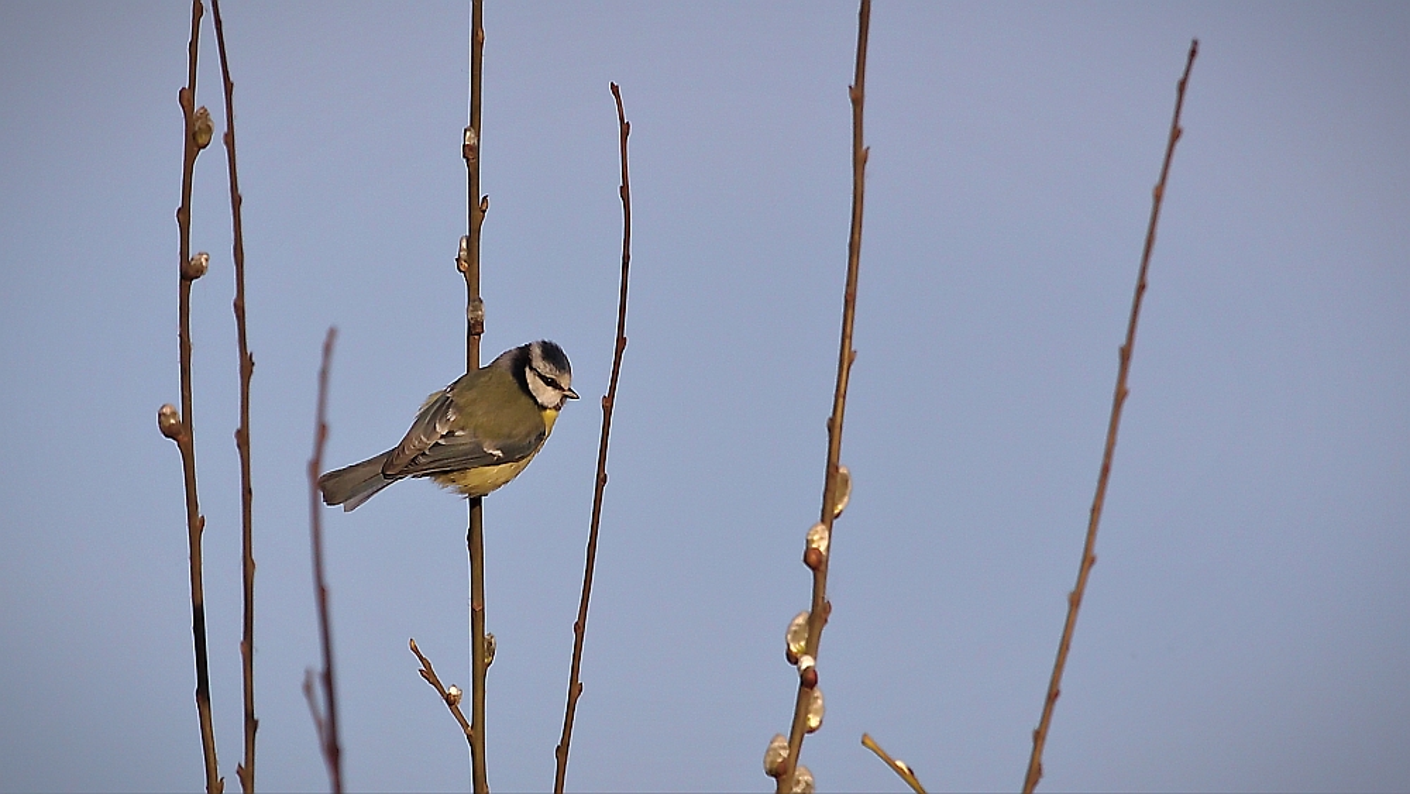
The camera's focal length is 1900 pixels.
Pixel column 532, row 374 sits 89.2 cm from the camera.
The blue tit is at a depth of 84.9 cm.
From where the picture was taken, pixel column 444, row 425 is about 84.6 cm away.
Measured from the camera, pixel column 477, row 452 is 84.1 cm away.
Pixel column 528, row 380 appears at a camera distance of 89.0 cm.
